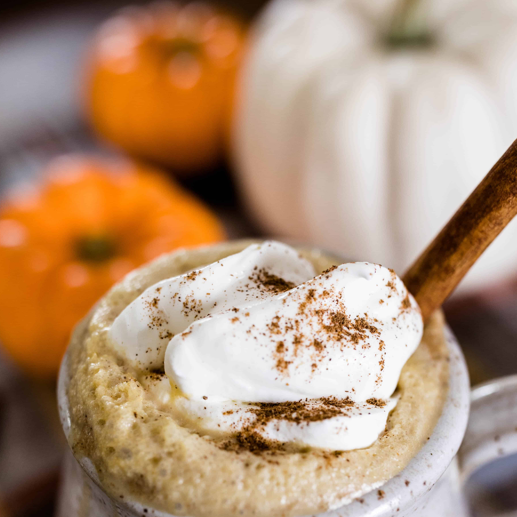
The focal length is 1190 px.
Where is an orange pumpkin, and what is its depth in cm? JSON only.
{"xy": [74, 249], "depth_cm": 40.2}
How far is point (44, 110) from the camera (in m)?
0.532
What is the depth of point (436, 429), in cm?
24.2
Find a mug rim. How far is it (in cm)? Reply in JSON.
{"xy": [338, 515], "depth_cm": 22.6}
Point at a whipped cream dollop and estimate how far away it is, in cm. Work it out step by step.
Location: (275, 348)
Edge pixels: (112, 340), (410, 353)
Size in pixels = √((410 - 112)² + (353 - 340)²) = 298 px
True size ≈ 6.1 cm
Distance = focal length · true size / size in pixels = 1190 · 6.1 / 298 = 24.4 cm
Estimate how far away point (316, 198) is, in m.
0.402
